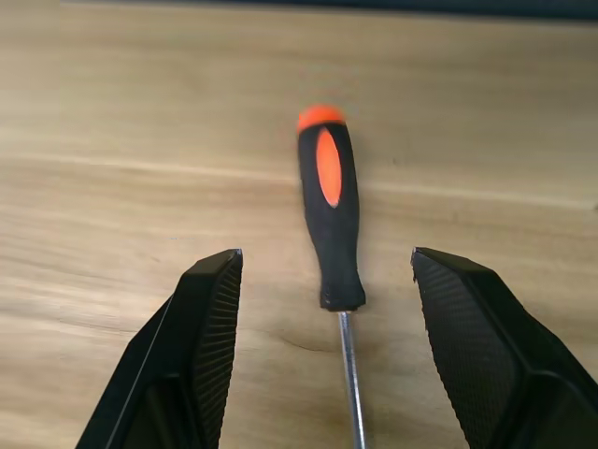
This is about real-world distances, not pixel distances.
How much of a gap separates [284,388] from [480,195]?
122 mm

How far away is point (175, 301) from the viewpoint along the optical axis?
0.235 ft

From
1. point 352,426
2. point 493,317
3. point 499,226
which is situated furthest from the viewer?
point 499,226

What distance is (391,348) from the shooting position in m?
0.149

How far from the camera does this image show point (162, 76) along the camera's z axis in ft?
0.670

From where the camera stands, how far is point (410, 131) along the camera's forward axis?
181 millimetres

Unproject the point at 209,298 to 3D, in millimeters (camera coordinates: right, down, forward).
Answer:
(-18, 14, 72)

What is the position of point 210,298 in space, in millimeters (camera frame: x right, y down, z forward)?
(-17, 14, 72)

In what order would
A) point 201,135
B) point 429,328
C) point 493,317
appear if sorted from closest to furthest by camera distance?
point 493,317
point 429,328
point 201,135

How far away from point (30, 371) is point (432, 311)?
170 millimetres

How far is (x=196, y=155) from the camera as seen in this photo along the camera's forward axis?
0.187 metres

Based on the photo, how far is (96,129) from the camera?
197mm

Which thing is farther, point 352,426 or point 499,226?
point 499,226

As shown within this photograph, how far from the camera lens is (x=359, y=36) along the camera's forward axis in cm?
20.1

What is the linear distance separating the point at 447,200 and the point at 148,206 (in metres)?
0.143

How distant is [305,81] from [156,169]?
89mm

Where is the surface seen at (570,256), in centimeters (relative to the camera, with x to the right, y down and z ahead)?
(11.8, 1.3, 15.9)

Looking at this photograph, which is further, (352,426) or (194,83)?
(194,83)

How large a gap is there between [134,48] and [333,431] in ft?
0.736

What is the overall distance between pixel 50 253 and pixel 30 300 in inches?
0.92

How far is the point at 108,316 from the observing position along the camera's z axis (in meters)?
0.165

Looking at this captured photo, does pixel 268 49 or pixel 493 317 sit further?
pixel 268 49

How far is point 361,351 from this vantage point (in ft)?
0.493
